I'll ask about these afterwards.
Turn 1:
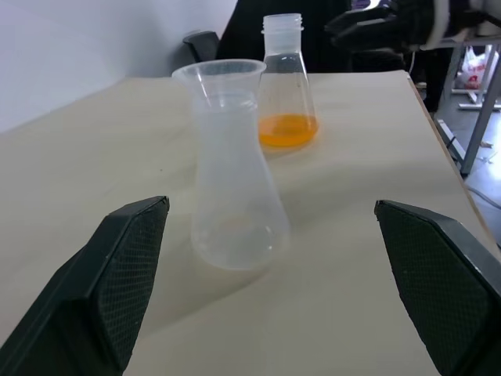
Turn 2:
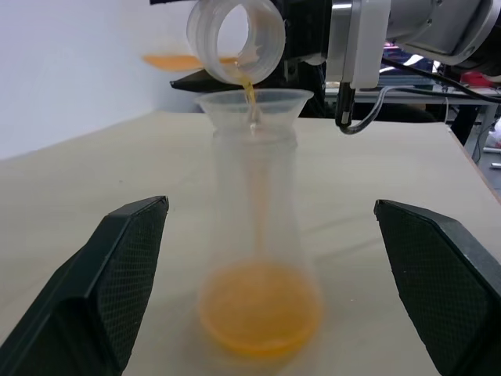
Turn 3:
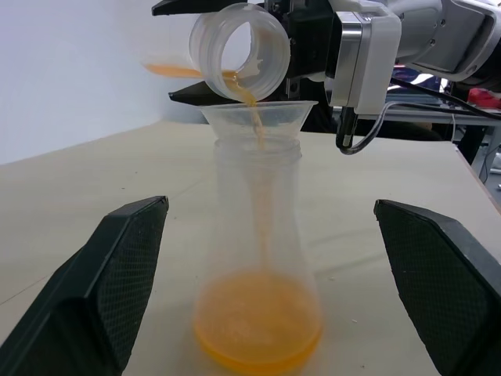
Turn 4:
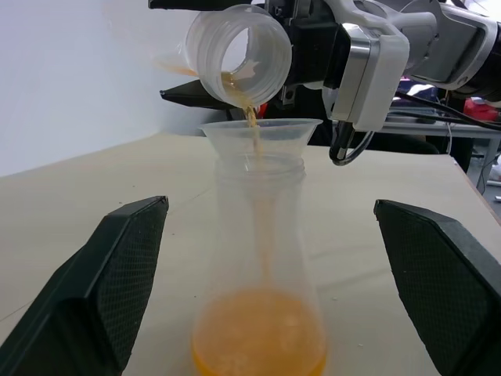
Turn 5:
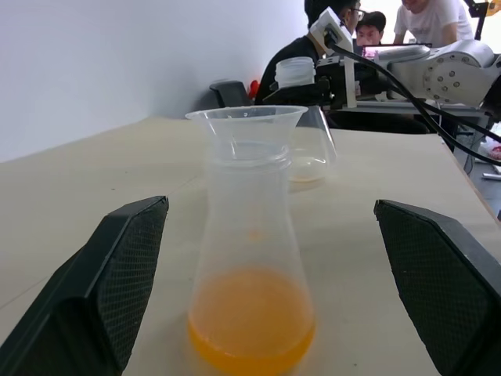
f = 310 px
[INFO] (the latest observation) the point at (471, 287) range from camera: 6cm
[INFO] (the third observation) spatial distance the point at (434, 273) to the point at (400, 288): 2cm
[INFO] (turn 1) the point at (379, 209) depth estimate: 10cm
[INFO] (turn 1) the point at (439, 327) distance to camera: 7cm
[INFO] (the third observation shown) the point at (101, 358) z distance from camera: 6cm
